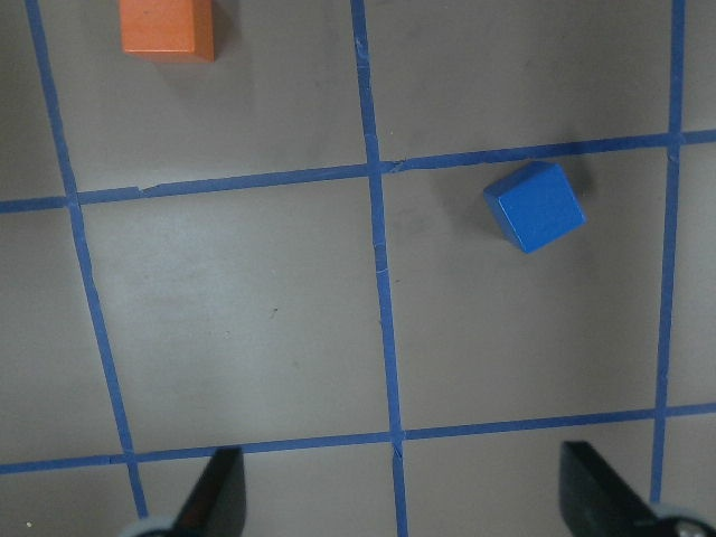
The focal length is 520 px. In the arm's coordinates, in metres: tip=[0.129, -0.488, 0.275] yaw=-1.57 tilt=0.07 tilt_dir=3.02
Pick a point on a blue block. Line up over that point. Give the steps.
Blue block: pixel (533, 204)
Where the gripper would land: (377, 279)
Gap right in the image ≈ 0.109 m
Gap up in the image ≈ 0.062 m
Image right, in the arm's axes = (cos(yaw), sin(yaw)) = (cos(-1.57), sin(-1.57)) = (0.001, -1.000)
Image up, in the arm's axes = (-sin(yaw), cos(yaw)) = (1.000, 0.001)
Move = gap right × image right + gap up × image up = 0.109 × (0.001, -1.000) + 0.062 × (1.000, 0.001) = (0.062, -0.109) m
Goal = tip + move = (0.129, -0.488) + (0.062, -0.109) = (0.191, -0.597) m
Length of the move = √(0.062² + (-0.109)²) = 0.125 m
Lined up before the move (within 0.02 m)? 0.125 ≥ 0.02, so no
